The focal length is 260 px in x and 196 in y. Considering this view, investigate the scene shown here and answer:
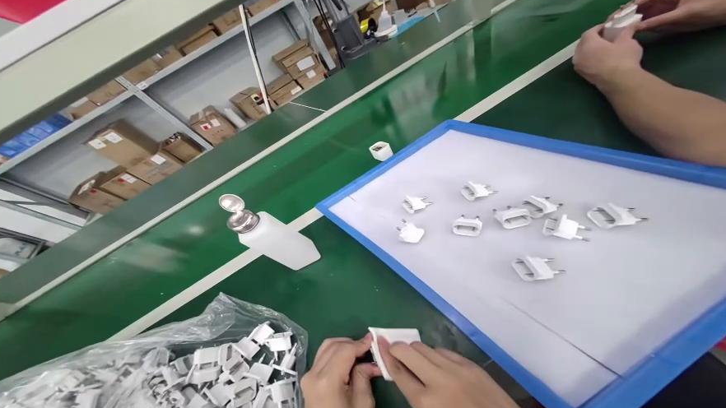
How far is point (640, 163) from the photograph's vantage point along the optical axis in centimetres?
37.9

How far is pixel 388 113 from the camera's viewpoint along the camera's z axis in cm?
164.6

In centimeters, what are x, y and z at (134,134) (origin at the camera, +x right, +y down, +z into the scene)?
(-239.3, -95.8, 237.2)

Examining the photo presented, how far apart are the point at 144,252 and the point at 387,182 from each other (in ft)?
2.49

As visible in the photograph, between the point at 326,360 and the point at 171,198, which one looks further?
the point at 171,198

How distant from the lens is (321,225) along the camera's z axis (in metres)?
0.49

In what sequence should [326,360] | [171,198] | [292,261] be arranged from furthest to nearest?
[171,198], [292,261], [326,360]

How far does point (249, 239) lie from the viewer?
334 millimetres

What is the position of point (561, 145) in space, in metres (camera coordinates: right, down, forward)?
(0.296, -0.117, 0.439)

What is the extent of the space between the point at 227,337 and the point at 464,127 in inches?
25.27

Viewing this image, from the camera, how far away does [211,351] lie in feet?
1.12

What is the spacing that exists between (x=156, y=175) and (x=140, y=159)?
0.864ft

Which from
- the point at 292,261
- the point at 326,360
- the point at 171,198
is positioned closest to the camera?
the point at 326,360

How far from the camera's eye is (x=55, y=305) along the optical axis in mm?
574

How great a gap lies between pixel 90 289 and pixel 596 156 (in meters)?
1.16

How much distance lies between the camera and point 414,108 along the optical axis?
164.7 cm

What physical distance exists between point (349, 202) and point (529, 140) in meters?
0.33

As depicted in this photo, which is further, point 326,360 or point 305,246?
point 305,246

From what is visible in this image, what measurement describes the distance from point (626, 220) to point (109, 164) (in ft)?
13.03

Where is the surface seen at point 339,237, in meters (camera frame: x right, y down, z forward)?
(-0.044, 0.078, 0.450)

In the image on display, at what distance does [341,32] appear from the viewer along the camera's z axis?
1.22 m

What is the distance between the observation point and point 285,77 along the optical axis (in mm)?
2912

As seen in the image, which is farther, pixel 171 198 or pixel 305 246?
pixel 171 198
